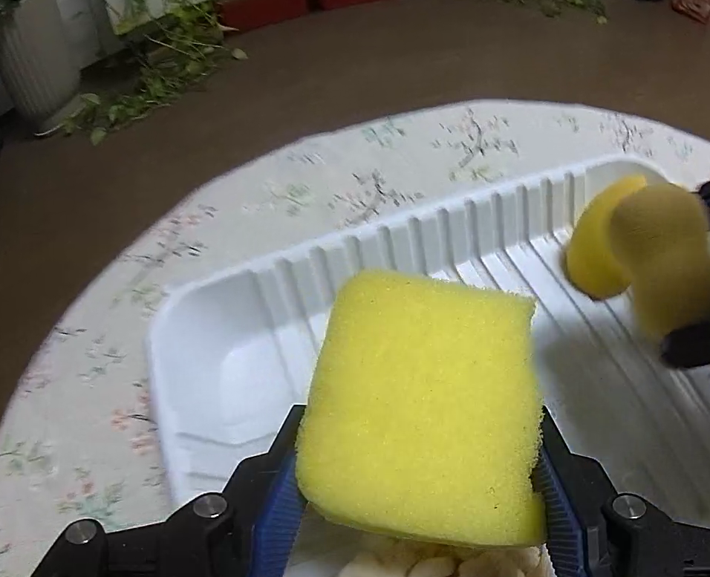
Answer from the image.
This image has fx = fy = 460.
The yellow rounded sponge @ x=595, y=258 lies at roughly 7.4 in from the camera.
The floral cloth @ x=72, y=421 lies at roughly 7.3 in from the camera.
The spot at pixel x=689, y=14 lies at roughly 66.0 in from the camera.
The white ribbed tray @ x=213, y=347 lies at roughly 7.5 in from the camera.
The spot at pixel x=192, y=7 lies at roughly 46.2 in from the camera.
The spot at pixel x=367, y=43 lies at roughly 53.3 in from the camera.
